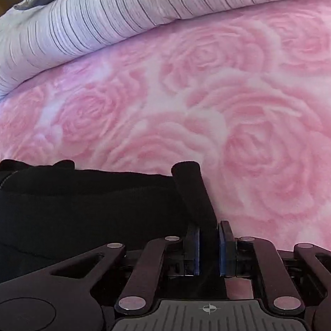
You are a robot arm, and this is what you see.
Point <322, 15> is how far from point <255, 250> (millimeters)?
252 millimeters
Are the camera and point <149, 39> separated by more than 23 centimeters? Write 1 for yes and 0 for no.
1
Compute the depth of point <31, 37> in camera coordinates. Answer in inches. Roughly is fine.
13 inches
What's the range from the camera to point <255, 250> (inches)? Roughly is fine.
3 inches
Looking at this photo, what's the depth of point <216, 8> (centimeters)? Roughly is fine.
26 centimeters
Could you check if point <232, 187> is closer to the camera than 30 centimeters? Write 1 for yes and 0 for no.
1
